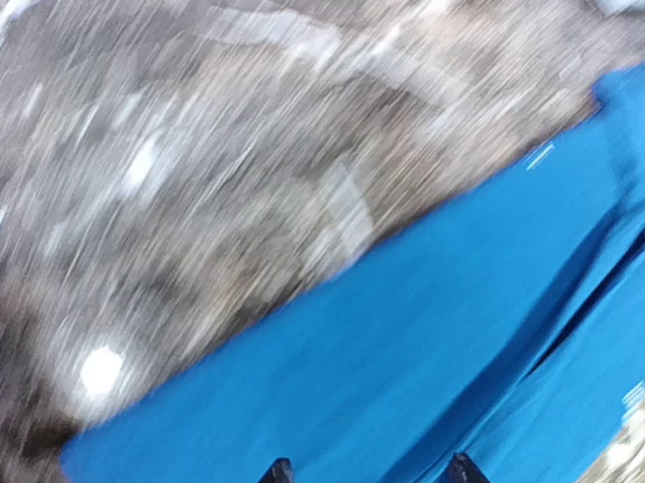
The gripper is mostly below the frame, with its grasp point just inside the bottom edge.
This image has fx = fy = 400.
Input: How far should you strafe to line up with the blue cloth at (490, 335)?
Output: Right: 71 mm
Input: How far is the blue cloth in front of your fingers, counting only the gripper's forward direction?
Output: ~122 mm
